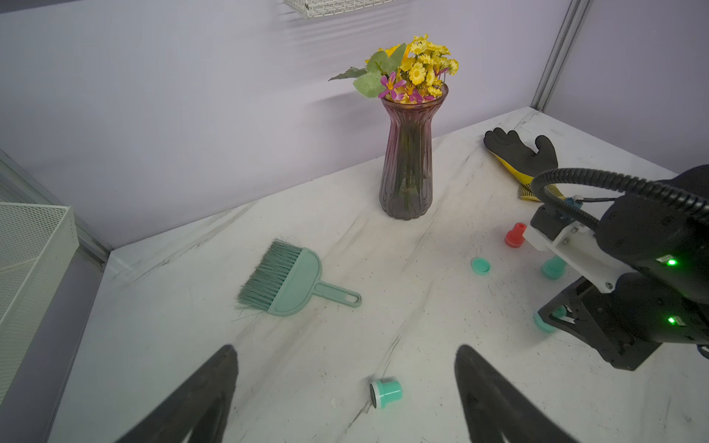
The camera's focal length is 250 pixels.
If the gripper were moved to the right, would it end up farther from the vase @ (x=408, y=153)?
no

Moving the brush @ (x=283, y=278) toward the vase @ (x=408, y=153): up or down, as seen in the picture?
up

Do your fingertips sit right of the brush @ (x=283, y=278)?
yes

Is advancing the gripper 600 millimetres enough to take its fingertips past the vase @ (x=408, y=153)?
yes

